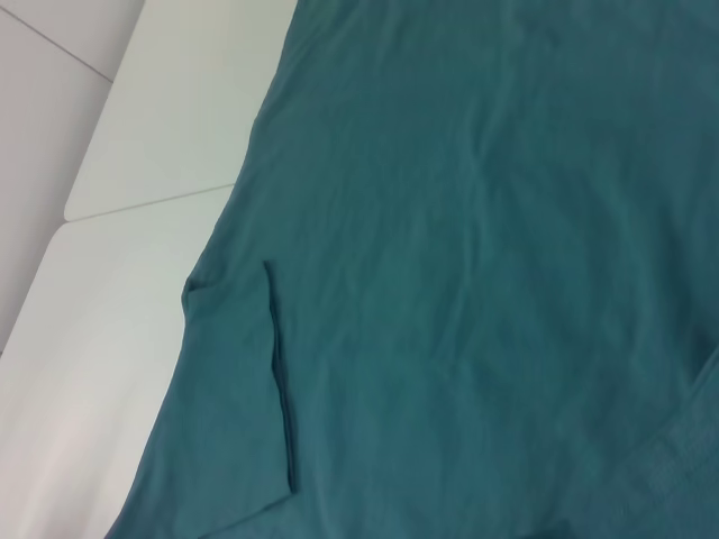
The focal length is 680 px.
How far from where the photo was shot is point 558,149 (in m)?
0.39

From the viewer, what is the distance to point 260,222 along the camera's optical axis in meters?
0.56

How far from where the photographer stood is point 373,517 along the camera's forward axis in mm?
370

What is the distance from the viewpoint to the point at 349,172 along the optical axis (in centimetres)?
50.6

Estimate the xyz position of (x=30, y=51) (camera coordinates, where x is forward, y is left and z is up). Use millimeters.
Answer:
(853, 417, 275)

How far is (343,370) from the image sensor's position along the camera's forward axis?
1.406 feet

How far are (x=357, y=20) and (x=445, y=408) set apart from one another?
1.196 feet

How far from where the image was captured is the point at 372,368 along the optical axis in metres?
0.41

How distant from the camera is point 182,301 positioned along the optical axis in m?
0.56

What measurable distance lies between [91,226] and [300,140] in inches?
13.13

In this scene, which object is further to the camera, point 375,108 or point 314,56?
point 314,56

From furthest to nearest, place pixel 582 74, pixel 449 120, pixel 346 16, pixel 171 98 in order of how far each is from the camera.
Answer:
pixel 171 98 > pixel 346 16 > pixel 449 120 > pixel 582 74

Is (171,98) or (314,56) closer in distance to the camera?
(314,56)

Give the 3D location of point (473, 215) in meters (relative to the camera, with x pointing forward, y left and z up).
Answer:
(0.410, -0.064, 0.035)

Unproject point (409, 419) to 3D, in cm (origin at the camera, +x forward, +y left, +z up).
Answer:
(38.0, -2.4, -8.2)

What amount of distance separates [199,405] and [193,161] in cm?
27.7

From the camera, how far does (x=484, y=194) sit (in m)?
0.41

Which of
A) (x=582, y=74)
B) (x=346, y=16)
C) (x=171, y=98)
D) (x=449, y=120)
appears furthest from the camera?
(x=171, y=98)

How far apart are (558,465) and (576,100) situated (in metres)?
0.21

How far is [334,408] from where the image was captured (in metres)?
0.42

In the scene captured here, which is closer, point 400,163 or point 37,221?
point 400,163

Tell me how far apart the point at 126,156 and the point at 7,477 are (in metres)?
0.36

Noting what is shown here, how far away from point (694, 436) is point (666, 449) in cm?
1.3
